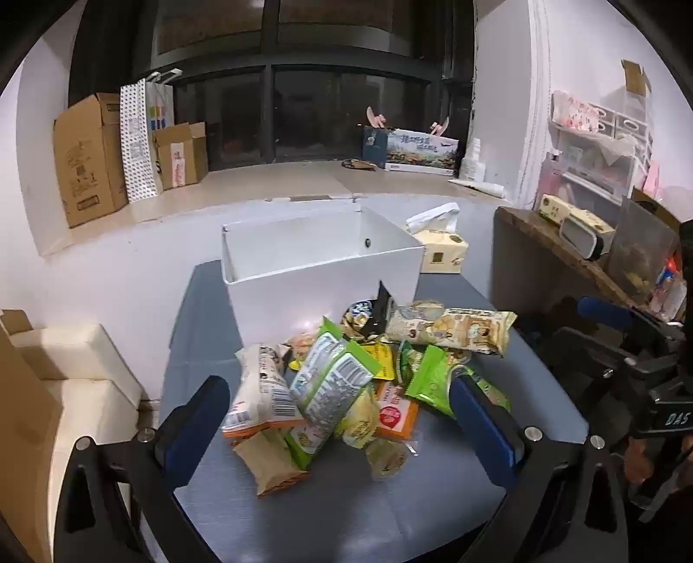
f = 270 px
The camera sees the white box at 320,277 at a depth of 33.5 cm.
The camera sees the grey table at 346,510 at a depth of 20.0 cm.
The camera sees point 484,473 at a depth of 22.3 cm.
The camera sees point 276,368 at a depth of 27.3 cm.
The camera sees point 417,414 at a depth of 29.2 cm.
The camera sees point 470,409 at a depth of 8.6 cm.
